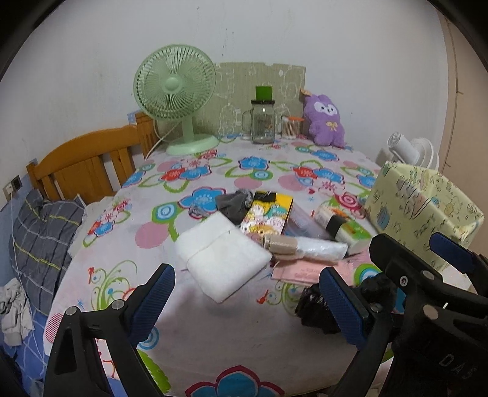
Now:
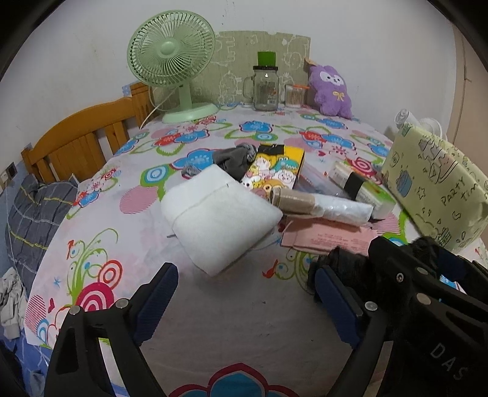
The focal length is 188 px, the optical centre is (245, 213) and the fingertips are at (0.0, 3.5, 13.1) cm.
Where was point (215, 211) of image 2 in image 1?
[220, 253]
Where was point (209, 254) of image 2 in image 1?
[216, 287]
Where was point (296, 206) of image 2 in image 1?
[282, 250]
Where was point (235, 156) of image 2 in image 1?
[235, 203]
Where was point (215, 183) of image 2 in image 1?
[219, 229]
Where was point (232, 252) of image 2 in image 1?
[233, 285]
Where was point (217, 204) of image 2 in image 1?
[221, 247]
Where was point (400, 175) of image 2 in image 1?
[380, 210]
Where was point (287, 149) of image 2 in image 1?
[279, 197]
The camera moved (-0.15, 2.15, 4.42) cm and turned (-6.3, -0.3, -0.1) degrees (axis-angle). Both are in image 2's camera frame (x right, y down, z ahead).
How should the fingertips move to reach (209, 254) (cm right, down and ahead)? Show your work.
Match in image 1: (216, 287)
Lens distortion: too large to triangulate
Depth ≈ 12.7 cm
Right of the camera = (x - centre x) · depth / focal length = (209 - 245) · 12.7 / 188 = -2.4 cm
Down from the camera = (y - centre y) · depth / focal length = (254 - 213) · 12.7 / 188 = 2.8 cm
Offset = (right, down, depth) - fingertips = (-2.4, 2.8, 12.7) - (0.0, 3.5, 13.1) = (-2.4, -0.7, -0.4) cm
Between the fingers? maybe
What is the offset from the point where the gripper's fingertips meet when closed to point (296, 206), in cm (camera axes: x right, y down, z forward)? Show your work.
Match in image 1: (282, 250)
Lens distortion: small
Without the rotation = (282, 250) rotated by (6.3, 0.3, 0.1) degrees = (282, 229)
Disparity in y = 229 - 206 = 23 px
Pixels from centre = 229 - 213 = 16 px
Depth = (focal length · move down - pixels from centre · move ahead) / disparity = (188 · 2.15 - 16 · 4.42) / 23 = (404.2 - 70.72) / 23 = 333.48 / 23 = 14.5 cm
Right of the camera = (x - centre x) · depth / focal length = (296 - 245) · 14.5 / 188 = 3.9 cm
Down from the camera = (y - centre y) · depth / focal length = (206 - 213) · 14.5 / 188 = -0.5 cm
Offset = (right, down, depth) - fingertips = (3.9, -0.5, 14.5) - (0.0, 3.5, 13.1) = (3.9, -4.0, 1.4) cm
Between the fingers? no
